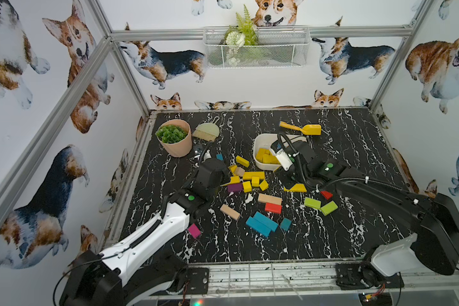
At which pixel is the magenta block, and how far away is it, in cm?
(193, 230), 85.8 cm
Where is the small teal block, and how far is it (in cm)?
(285, 223), 85.7 cm
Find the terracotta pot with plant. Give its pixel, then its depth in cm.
(175, 136), 97.5 cm
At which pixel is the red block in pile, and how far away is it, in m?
(269, 207), 0.904 m
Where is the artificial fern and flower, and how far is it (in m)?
(240, 41), 0.828 m
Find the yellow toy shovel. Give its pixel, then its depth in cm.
(308, 129), 115.3 cm
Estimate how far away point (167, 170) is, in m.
1.023
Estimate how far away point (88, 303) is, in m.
0.417
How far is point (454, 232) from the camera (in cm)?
45.9
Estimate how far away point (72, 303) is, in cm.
41.7
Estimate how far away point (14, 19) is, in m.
0.566
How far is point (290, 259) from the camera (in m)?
0.798
